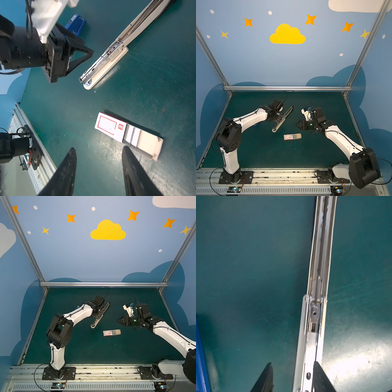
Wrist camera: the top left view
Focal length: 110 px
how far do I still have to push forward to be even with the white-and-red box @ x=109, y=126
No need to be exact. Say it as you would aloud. Twelve centimetres.
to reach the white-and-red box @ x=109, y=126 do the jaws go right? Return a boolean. True
